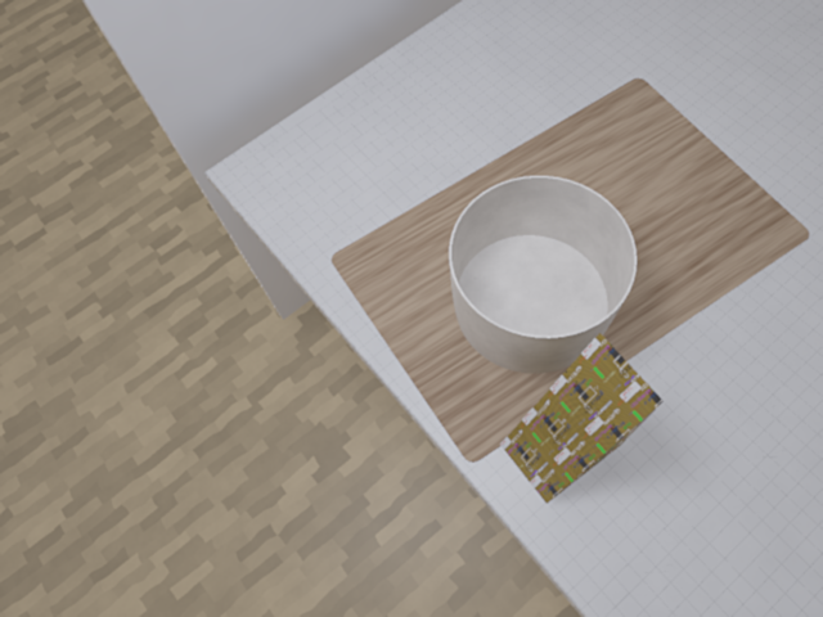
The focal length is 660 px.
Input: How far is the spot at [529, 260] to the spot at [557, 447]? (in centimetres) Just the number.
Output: 26.4
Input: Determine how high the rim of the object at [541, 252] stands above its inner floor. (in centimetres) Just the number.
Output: 12.4
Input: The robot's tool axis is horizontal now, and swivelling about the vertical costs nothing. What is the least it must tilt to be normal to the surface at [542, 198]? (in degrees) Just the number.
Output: 1
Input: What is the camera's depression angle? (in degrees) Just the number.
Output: 65
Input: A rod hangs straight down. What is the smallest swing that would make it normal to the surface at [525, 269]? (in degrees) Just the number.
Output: 0
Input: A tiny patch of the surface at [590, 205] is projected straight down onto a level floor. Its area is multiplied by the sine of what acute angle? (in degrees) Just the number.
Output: 1
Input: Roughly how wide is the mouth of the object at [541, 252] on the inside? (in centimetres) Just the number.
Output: 19.9
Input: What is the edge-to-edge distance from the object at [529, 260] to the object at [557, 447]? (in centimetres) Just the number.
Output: 2.5
